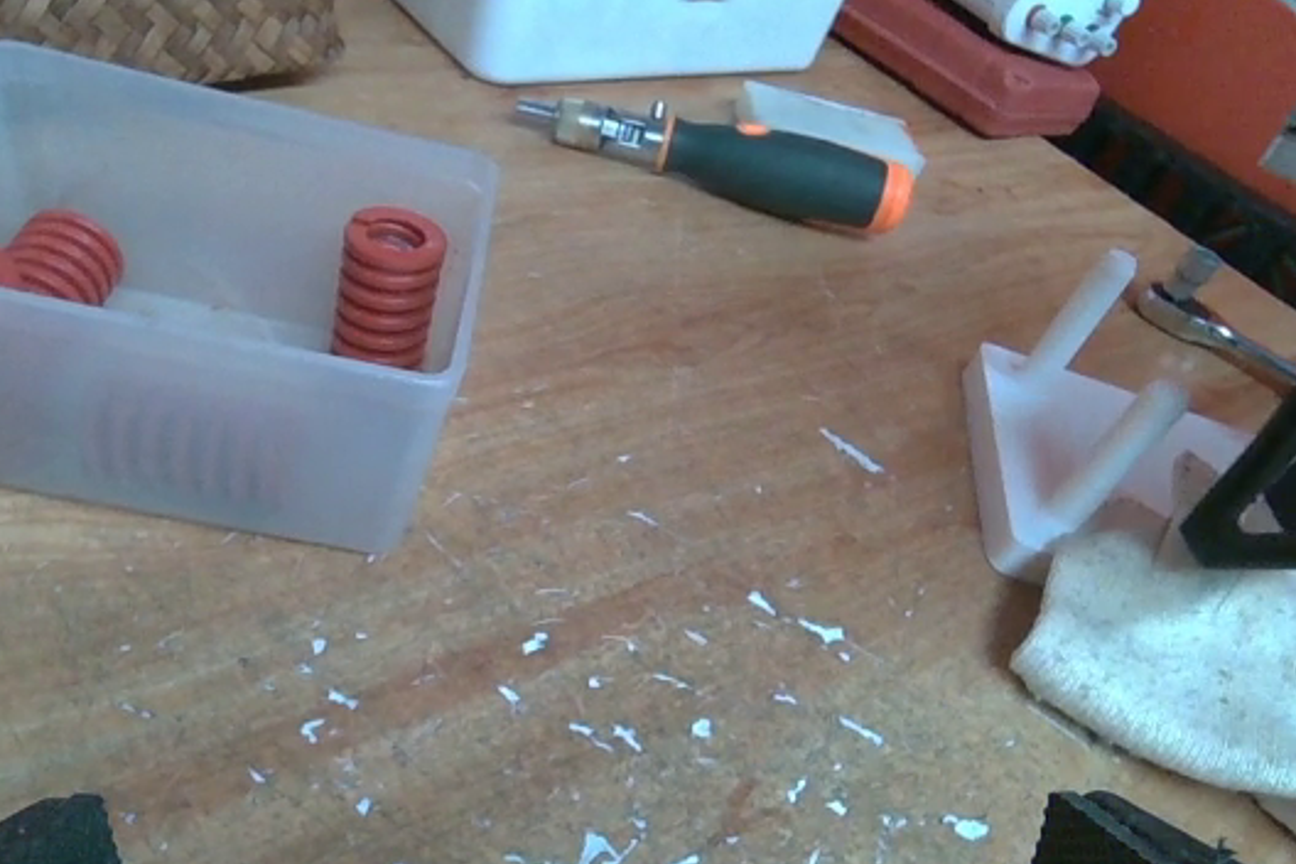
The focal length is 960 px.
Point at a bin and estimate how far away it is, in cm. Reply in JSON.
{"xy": [136, 430], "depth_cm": 22.7}
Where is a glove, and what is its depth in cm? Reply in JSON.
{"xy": [1176, 654], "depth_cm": 28.8}
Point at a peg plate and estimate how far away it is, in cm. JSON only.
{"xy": [1029, 482], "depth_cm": 33.6}
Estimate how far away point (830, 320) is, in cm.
40.7
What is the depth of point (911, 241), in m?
0.478
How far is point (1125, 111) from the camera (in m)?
0.660
